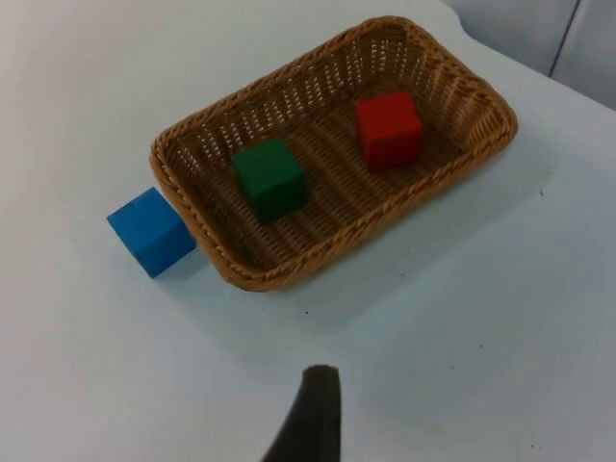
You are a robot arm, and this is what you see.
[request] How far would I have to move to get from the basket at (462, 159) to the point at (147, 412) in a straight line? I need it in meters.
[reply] About 0.332 meters.
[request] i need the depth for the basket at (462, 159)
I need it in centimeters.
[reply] About 49.5 centimeters.
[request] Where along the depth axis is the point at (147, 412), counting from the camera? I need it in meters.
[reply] About 0.473 meters.
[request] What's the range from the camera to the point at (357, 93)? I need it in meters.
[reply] About 0.610 meters.
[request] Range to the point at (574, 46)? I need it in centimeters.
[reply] About 61.0 centimeters.
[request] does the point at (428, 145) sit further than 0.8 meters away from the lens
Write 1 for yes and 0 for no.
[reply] 0
